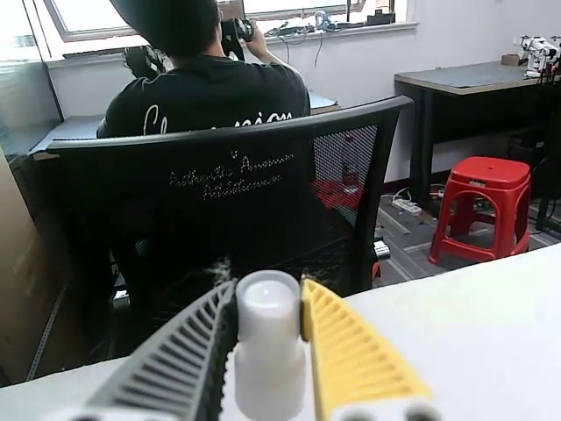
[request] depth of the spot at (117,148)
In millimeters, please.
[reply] From where the picture was taken, the spot at (117,148) is about 536 millimeters away.
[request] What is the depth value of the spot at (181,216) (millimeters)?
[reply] The distance between the lens and the spot at (181,216) is 638 millimeters.
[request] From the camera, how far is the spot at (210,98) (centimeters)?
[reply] In camera coordinates, the spot at (210,98) has a depth of 72.5 centimeters.
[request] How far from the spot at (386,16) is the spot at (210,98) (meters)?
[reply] Measured in 3D, the distance from the spot at (210,98) to the spot at (386,16) is 1.783 meters.
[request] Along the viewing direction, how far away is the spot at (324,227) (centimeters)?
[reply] The spot at (324,227) lies at roughly 74.8 centimeters from the camera.
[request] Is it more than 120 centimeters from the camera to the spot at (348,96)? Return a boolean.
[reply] True
